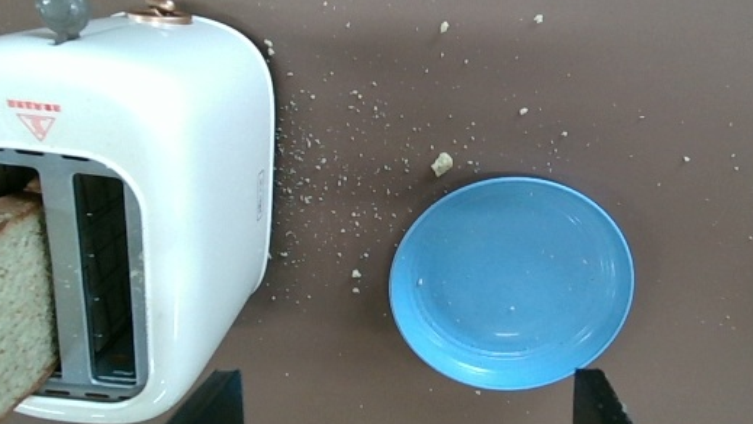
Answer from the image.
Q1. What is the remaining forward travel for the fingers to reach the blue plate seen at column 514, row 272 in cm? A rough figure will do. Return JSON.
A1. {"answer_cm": 30}

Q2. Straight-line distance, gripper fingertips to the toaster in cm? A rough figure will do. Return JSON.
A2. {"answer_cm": 19}

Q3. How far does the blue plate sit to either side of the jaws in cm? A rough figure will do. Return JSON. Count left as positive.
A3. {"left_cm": -7}

